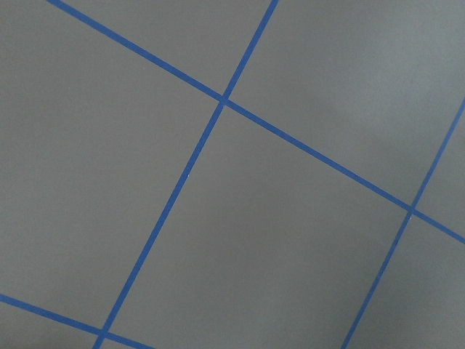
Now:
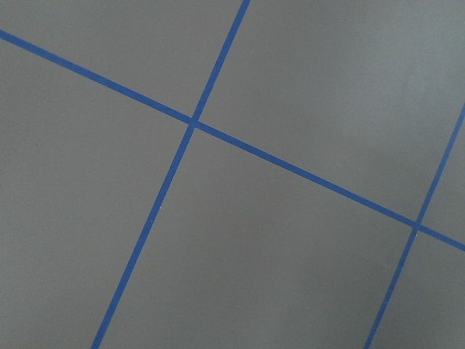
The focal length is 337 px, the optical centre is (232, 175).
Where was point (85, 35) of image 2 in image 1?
[132, 10]
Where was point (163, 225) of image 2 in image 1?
[189, 191]
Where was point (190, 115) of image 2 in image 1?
[221, 94]
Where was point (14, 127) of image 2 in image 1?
[61, 90]
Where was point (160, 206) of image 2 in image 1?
[188, 174]
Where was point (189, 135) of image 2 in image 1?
[219, 111]
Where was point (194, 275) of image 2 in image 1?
[213, 239]
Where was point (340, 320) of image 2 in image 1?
[338, 289]
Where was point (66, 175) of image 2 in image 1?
[106, 139]
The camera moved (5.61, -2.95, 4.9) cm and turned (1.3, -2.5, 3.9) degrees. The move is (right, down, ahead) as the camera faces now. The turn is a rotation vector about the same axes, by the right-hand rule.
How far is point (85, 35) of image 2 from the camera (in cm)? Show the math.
Same point in image 1: (132, 10)
Lens distortion: small
Without the rotation = (132, 10) rotated by (-1.3, 2.5, -3.9) degrees = (138, 28)
Shift in x = 138 - 85 = 53 px
Pixels from centre = 138 - 232 = -94 px
Depth = (focal length * move right - pixels from centre * move ahead) / shift = (337 * 5.61 - (-94) * 4.9) / 53 = (1890.57 - (-460.6)) / 53 = 2351.17 / 53 = 44.4 cm
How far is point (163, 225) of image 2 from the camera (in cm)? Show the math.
Same point in image 1: (189, 191)
Lens distortion: small
Without the rotation = (189, 191) rotated by (-1.3, 2.5, -3.9) degrees = (205, 201)
Shift in x = 205 - 163 = 42 px
Pixels from centre = 205 - 232 = -27 px
Depth = (focal length * move right - pixels from centre * move ahead) / shift = (337 * 5.61 - (-27) * 4.9) / 42 = (1890.57 - (-132.3)) / 42 = 2022.87 / 42 = 48.2 cm
